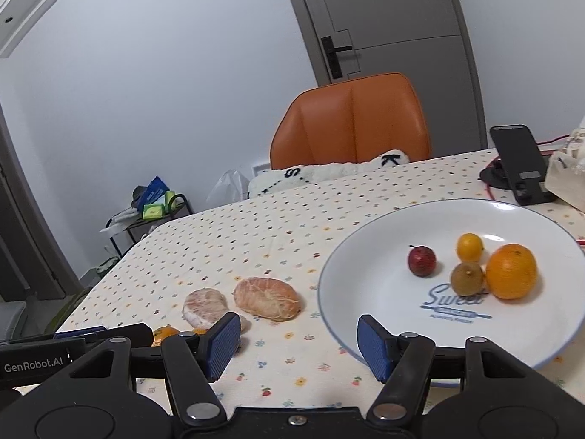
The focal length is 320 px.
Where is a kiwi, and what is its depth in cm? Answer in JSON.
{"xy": [466, 278], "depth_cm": 20.5}
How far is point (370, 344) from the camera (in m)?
0.107
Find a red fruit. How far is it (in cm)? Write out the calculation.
Location: (421, 260)
Edges: (421, 277), (422, 245)
Size in pixels = sqrt((422 - 421)**2 + (277 - 245)**2) = 32 px
True size ~ 2.6 cm
Distance = focal length * true size / size in pixels = 320 * 2.6 / 32 = 26.0 cm
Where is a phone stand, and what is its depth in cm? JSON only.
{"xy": [520, 167], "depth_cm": 31.0}
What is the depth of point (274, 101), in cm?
162.2
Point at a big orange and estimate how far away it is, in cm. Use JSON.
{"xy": [511, 271], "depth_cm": 18.1}
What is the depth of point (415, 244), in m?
0.278
